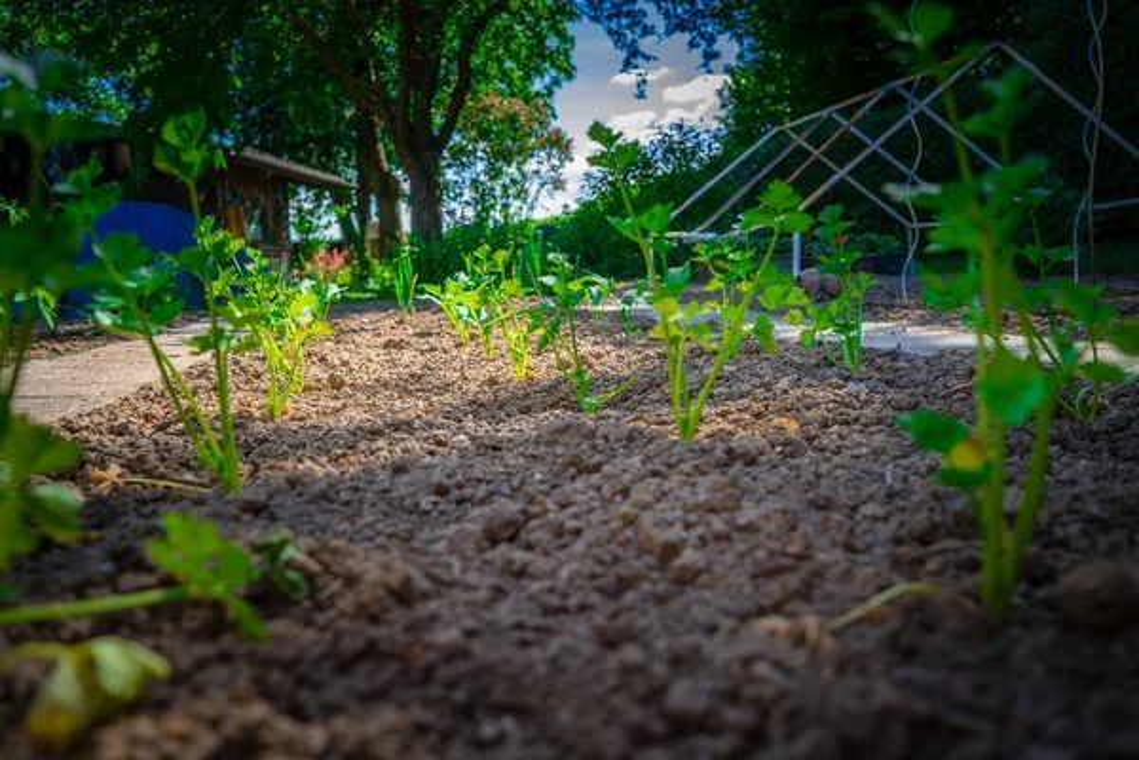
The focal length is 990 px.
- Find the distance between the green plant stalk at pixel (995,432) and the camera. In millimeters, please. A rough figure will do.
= 455
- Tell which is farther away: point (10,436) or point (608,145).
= point (608,145)
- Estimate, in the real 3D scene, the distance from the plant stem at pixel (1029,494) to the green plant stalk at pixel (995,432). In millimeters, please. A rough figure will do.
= 31
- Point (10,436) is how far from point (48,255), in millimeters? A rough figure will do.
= 81
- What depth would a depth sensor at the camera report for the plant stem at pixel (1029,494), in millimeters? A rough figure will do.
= 445
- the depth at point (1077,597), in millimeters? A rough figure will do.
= 435
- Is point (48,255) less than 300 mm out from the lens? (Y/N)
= N
